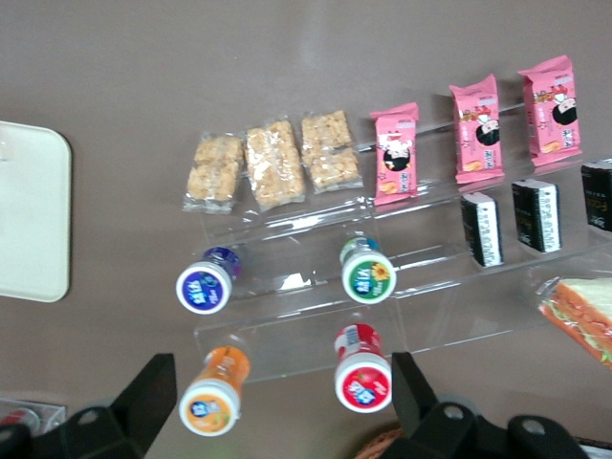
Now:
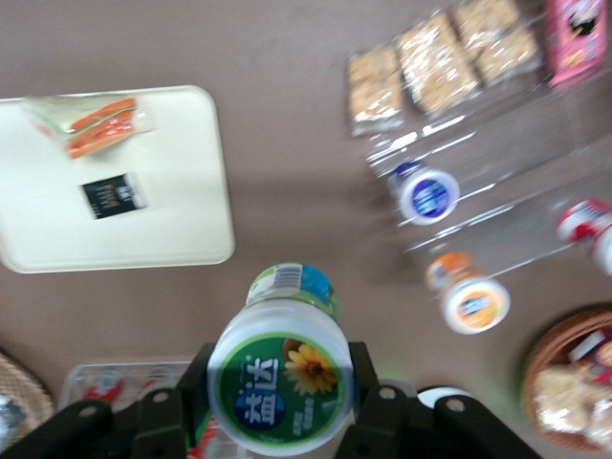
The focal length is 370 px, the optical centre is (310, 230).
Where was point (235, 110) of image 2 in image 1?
[91, 160]
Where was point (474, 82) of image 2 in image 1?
[302, 187]
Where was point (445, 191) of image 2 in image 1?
[218, 287]
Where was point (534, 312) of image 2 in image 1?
[358, 417]
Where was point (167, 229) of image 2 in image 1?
[3, 258]
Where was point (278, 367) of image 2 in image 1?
out of view
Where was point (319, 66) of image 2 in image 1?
[176, 139]
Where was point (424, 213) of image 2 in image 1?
[195, 303]
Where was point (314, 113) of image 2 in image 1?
[164, 180]
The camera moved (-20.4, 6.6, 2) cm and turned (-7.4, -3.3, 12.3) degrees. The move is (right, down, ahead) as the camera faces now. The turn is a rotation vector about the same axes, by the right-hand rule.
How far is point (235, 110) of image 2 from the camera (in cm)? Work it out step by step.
Same point in image 1: (91, 160)
Lens distortion: small
Without the rotation = (91, 160) rotated by (7.4, 3.3, -12.3) degrees = (99, 159)
Shift in x = 99 - 235 = -136 px
Pixels from centre = 99 - 310 = -211 px
Depth = (focal length * move right - pixels from centre * move ahead) / shift = (370 * (-20.4) - (-211) * 2) / (-136) = (-7548 - (-422)) / (-136) = -7126 / (-136) = 52.4 cm
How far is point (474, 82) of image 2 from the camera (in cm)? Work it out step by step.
Same point in image 1: (302, 187)
Lens distortion: small
Without the rotation = (302, 187) rotated by (7.4, 3.3, -12.3) degrees = (309, 138)
Shift in x = 309 - 474 = -165 px
Pixels from centre = 309 - 310 = -1 px
Depth = (focal length * move right - pixels from centre * move ahead) / shift = (370 * (-20.4) - (-1) * 2) / (-165) = (-7548 - (-2)) / (-165) = -7546 / (-165) = 45.7 cm
